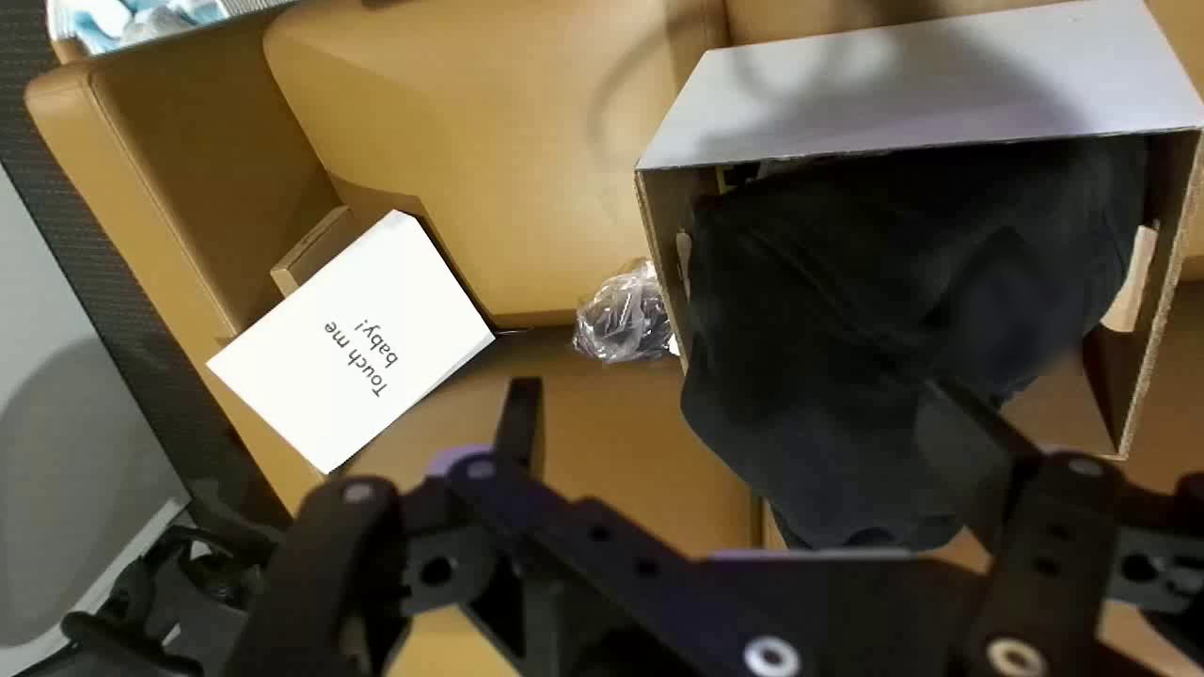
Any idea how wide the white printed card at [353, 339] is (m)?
0.312 meters
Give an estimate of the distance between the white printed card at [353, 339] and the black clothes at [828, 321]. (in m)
0.624 meters
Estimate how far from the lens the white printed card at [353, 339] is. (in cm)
90.4 centimeters
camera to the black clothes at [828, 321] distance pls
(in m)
0.536 meters
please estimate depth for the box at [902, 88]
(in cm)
55.9 centimeters
